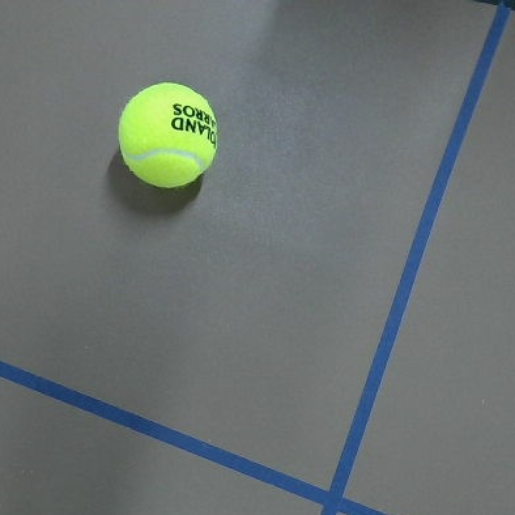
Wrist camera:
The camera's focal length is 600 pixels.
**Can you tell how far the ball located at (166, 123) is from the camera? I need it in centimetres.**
38.3cm

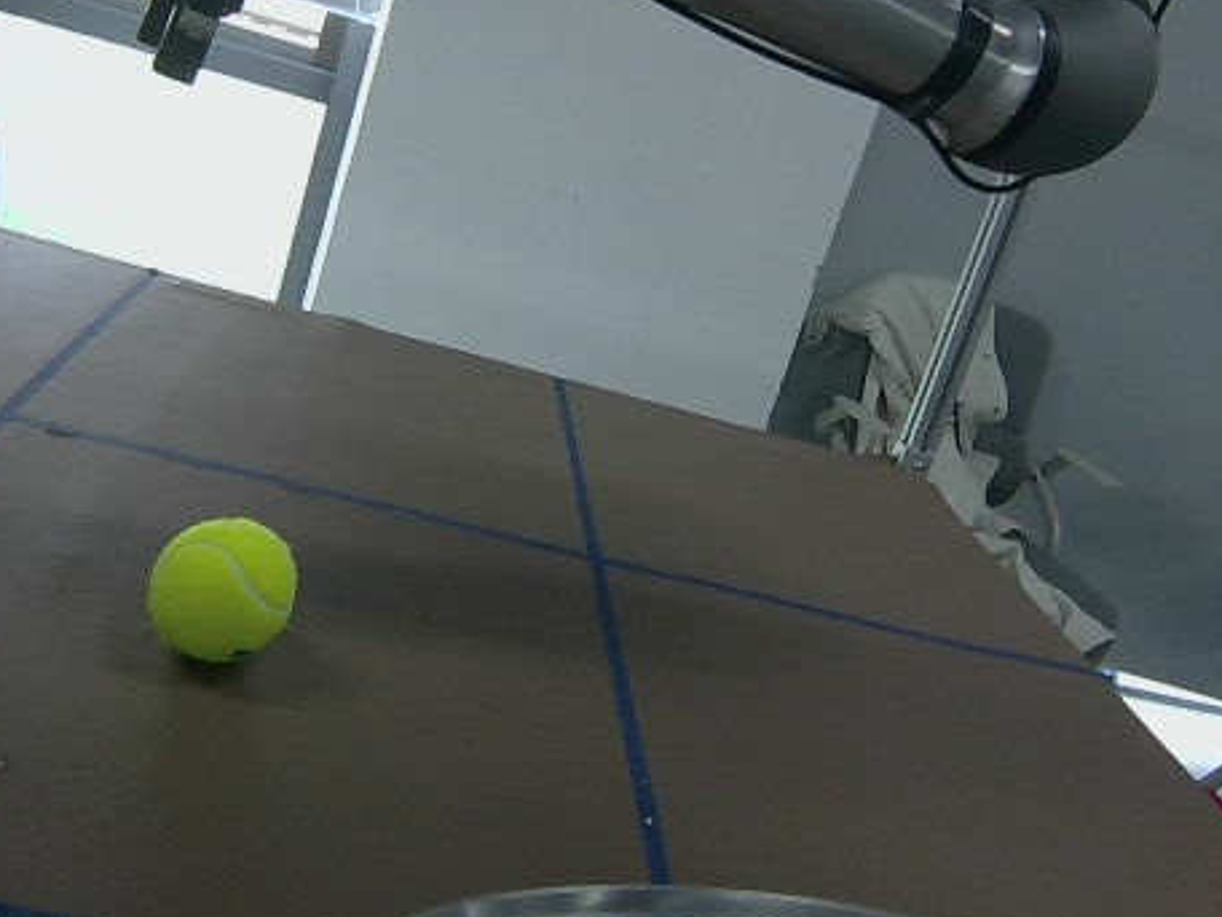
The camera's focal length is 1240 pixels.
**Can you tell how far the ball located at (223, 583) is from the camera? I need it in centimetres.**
57.9cm

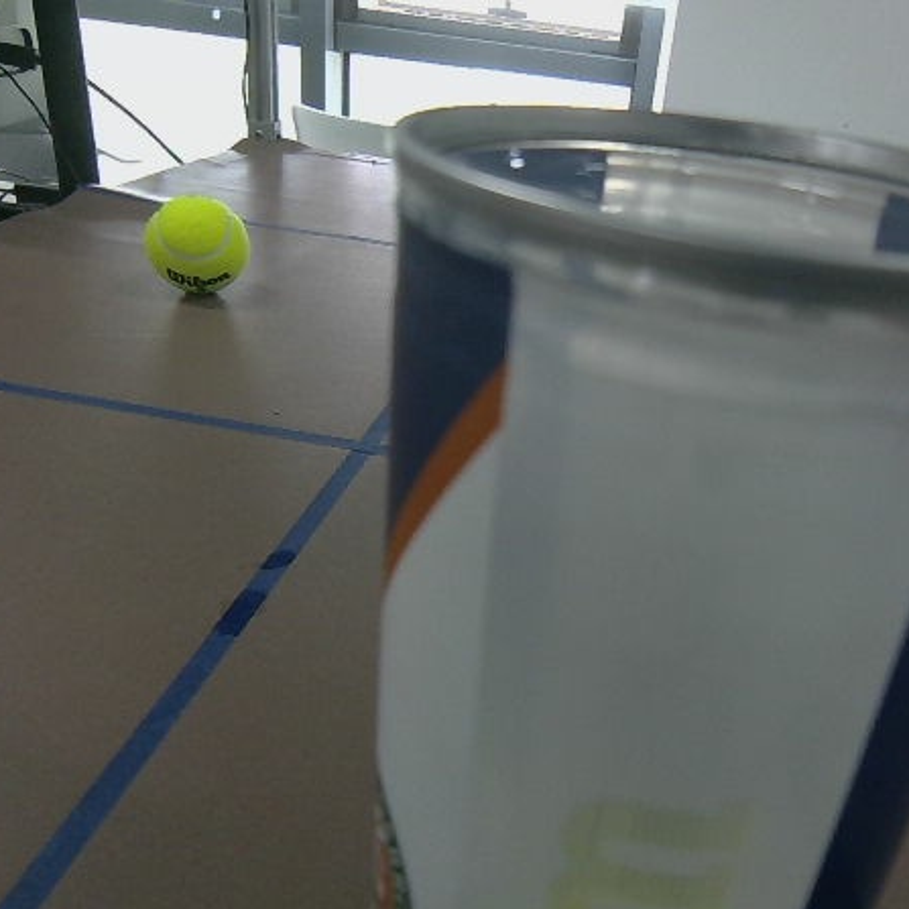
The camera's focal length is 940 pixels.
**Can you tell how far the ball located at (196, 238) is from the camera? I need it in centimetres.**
64.4cm

